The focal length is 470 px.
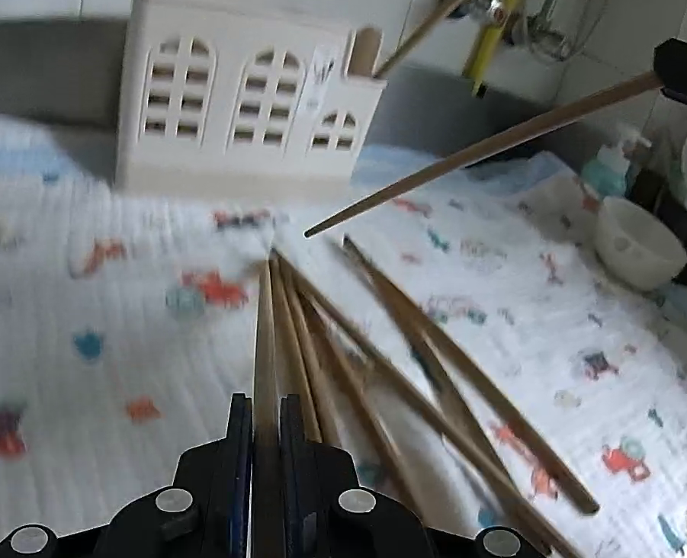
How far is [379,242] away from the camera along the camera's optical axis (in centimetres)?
35.5

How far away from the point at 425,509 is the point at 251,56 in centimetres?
27.5

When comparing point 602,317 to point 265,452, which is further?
point 602,317

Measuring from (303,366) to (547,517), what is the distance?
0.145 m

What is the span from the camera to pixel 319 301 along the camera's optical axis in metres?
0.264

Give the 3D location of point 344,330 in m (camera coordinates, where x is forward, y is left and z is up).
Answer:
(0.252, -0.001, -0.027)

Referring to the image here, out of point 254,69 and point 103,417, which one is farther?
point 254,69

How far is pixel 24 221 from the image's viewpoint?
0.245 metres

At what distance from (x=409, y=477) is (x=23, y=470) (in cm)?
15.6

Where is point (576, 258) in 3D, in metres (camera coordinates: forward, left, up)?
(0.464, -0.252, 0.023)

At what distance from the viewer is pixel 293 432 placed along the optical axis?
103 mm

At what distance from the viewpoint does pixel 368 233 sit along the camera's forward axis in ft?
1.179

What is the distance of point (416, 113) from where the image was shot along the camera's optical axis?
52.0 centimetres

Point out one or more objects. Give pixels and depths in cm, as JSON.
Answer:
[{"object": "white plastic house-shaped holder", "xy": [249, 102], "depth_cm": 29.8}, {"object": "long brown wooden chopstick", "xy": [268, 483], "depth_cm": 10.2}]

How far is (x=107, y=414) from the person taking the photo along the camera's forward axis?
6.60 inches

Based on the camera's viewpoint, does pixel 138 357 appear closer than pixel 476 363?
Yes

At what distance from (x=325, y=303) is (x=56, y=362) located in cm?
14.6

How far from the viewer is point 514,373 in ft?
0.911
